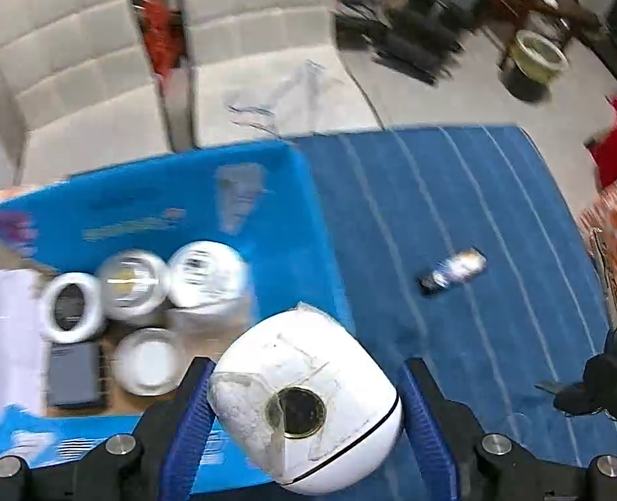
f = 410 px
**Pick the farther one: the spot at (335, 299) or the spot at (492, 456).**
spot at (335, 299)

**How far is the spot at (231, 261) from where the picture was taken, in centimetres?**
35.7

**i need the depth for the spot at (342, 15)
I need it in centimetres.**
163.8

**Can you measure the spot at (231, 261) to the spot at (114, 446), in centimetres?**
29.0

